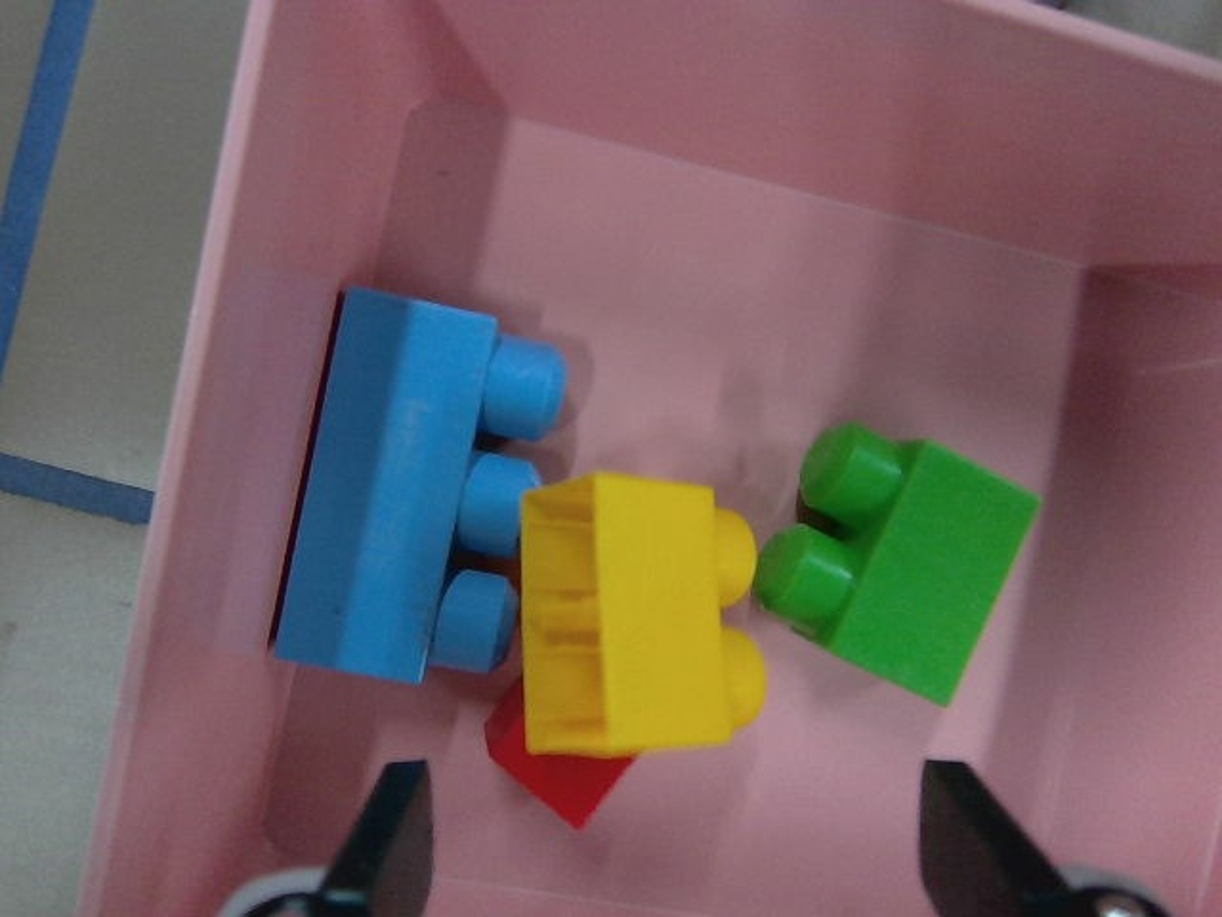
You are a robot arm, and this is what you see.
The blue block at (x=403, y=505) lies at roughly 22.3 cm from the camera.
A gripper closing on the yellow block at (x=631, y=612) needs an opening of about 4.3 cm.
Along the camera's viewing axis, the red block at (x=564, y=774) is 23.4 cm out.
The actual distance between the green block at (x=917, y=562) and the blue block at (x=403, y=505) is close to 13.6 cm.
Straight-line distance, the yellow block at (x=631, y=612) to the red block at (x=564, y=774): 7.6 cm.
